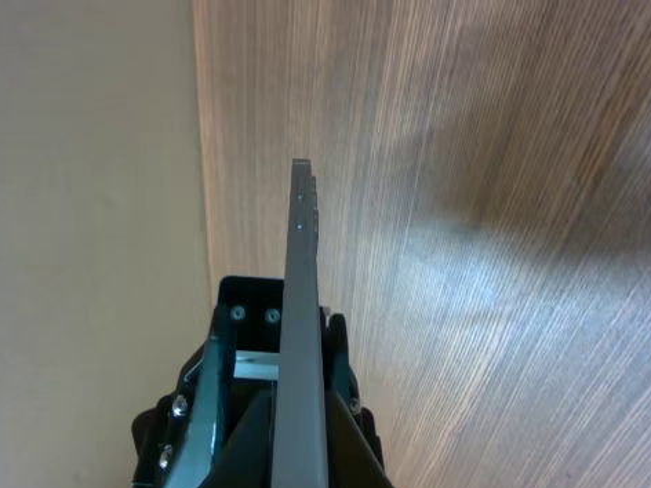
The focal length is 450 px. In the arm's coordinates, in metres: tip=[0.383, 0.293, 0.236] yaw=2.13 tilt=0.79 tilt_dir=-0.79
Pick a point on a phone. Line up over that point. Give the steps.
Phone: pixel (302, 317)
Spot straight below the gripper: (616, 136)
Gap right in the picture ≈ -0.010 m
Gap up in the picture ≈ 0.013 m (measured in the arm's xy plane; from this camera angle, the point appears below the landing spot)
Picture right, in the arm's axes = (cos(yaw), sin(yaw)) = (cos(2.13), sin(2.13)) = (-0.531, 0.848)
Picture up, in the arm's axes = (-sin(yaw), cos(yaw)) = (-0.848, -0.531)
Move = gap right × picture right + gap up × picture up = -0.010 × (-0.531, 0.848) + 0.013 × (-0.848, -0.531) = (-0.006, -0.015) m
New position = tip + move = (0.383, 0.293) + (-0.006, -0.015) = (0.377, 0.278) m
Length of the move = √((-0.006)² + (-0.015)²) = 0.016 m
Lined up before the move (within 0.02 m)? 0.016 < 0.02, so yes
